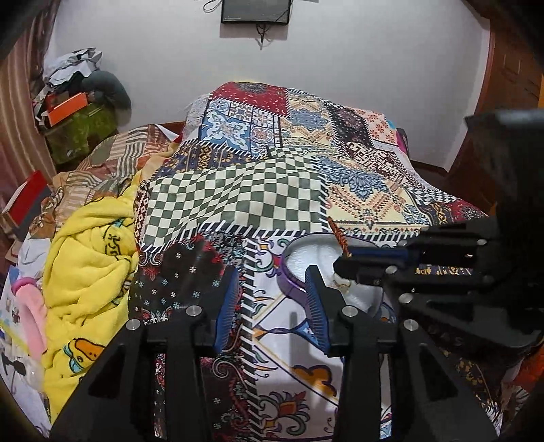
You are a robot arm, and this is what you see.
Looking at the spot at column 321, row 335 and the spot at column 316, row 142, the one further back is the spot at column 316, row 142.
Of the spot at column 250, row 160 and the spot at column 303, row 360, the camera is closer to the spot at column 303, row 360.
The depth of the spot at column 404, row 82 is 42.9 inches.
